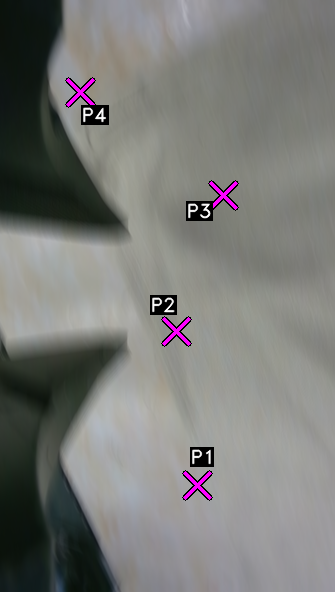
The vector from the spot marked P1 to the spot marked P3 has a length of 22 centimeters.
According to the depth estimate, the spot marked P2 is 21 centimeters from the camera.
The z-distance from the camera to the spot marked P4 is 18 centimeters.
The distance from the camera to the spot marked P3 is 17 centimeters.
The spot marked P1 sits 26 centimeters from the camera.
